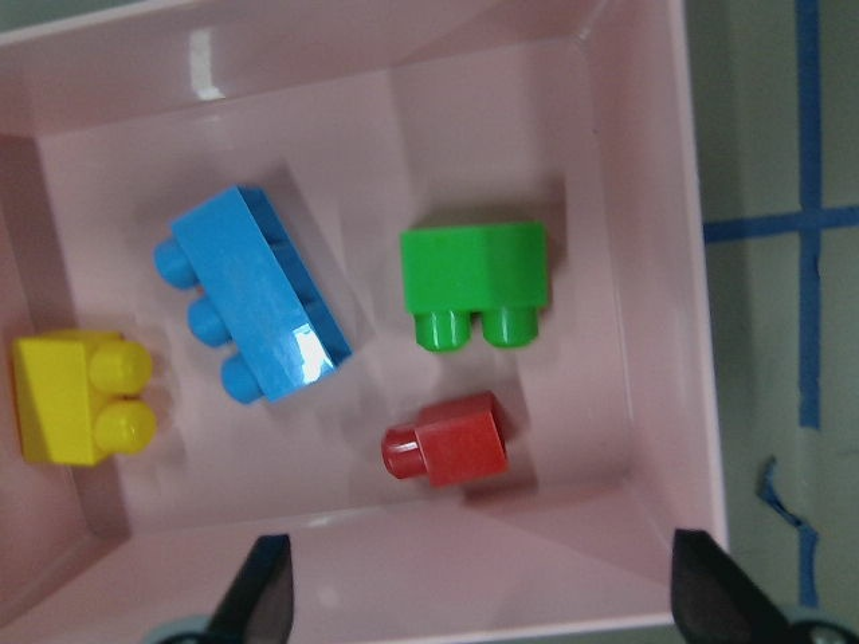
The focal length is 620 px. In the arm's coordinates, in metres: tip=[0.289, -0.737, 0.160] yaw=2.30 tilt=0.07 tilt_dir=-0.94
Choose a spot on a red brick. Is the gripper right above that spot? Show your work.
Red brick: at (447, 442)
Going straight down, the gripper lands at: (480, 420)
Gap right in the picture ≈ -0.016 m
Gap up in the picture ≈ -0.010 m
Picture right, in the arm's axes = (cos(yaw), sin(yaw)) = (cos(2.30), sin(2.30)) = (-0.666, 0.746)
Picture up, in the arm's axes = (-sin(yaw), cos(yaw)) = (-0.746, -0.666)
Move = gap right · picture right + gap up · picture up = -0.016 · (-0.666, 0.746) + (-0.010) · (-0.746, -0.666) = (0.018, -0.005) m
Target = tip + move = (0.289, -0.737) + (0.018, -0.005) = (0.307, -0.742) m
Length of the move = √(0.018² + (-0.005)²) = 0.019 m
Lined up (within 0.02 m)? 0.019 < 0.02, so yes
